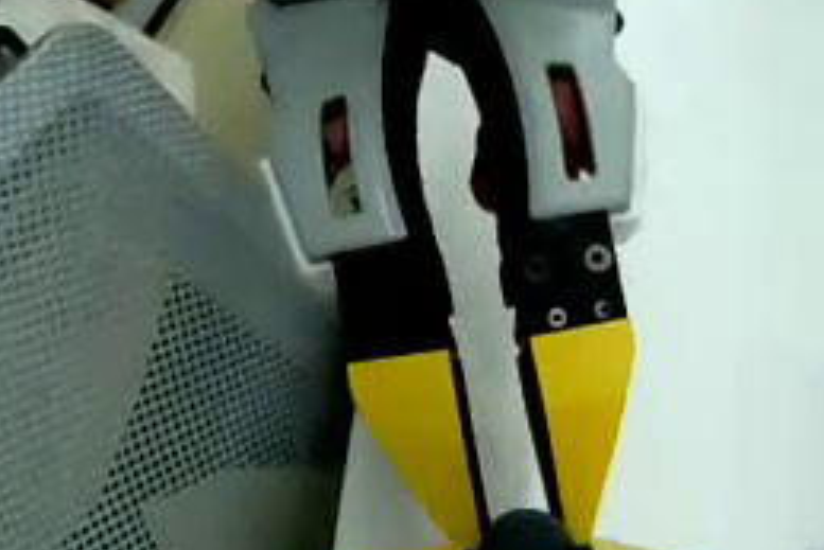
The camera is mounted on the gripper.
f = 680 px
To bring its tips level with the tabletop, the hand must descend 8.8 cm.
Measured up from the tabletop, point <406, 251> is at 12.1 cm.
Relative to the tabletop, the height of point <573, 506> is 9.6 cm.
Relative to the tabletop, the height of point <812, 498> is 0.0 cm.
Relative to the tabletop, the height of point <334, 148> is 12.9 cm.
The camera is 22.6 cm above the tabletop.
